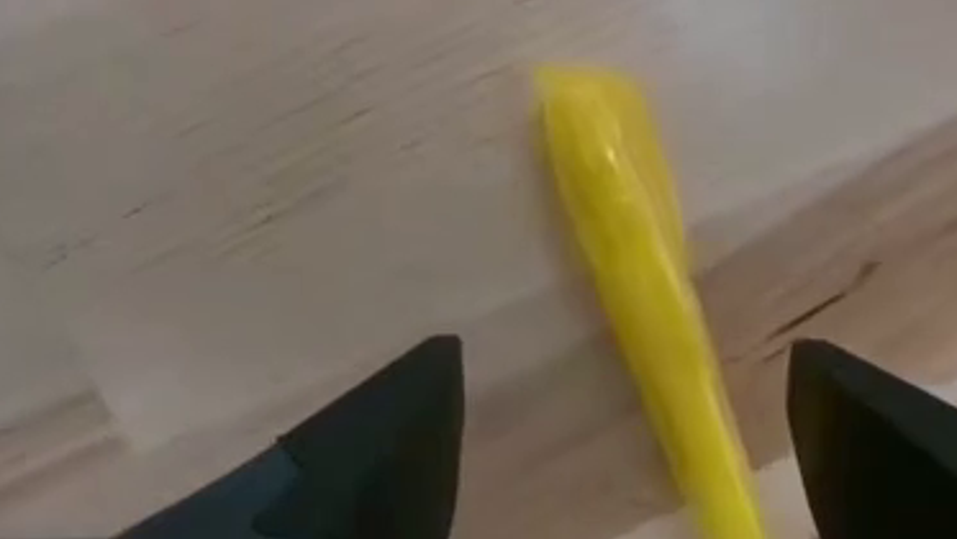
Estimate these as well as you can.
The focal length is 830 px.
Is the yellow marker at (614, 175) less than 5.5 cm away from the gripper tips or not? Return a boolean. True
